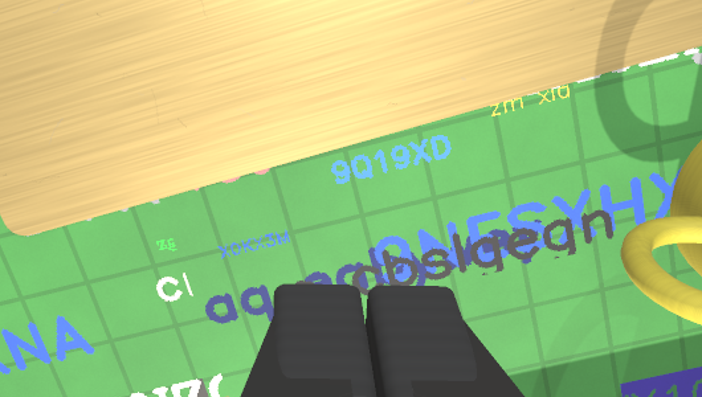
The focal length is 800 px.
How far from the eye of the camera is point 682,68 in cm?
30.7

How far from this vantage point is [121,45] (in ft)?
0.943

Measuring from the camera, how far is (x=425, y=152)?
31.3 centimetres

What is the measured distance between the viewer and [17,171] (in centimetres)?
30.4

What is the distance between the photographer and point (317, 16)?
0.289 m

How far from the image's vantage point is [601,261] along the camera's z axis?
1.106 feet

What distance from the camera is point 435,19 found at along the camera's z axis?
29.2 centimetres

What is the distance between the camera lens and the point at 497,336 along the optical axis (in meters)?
0.348
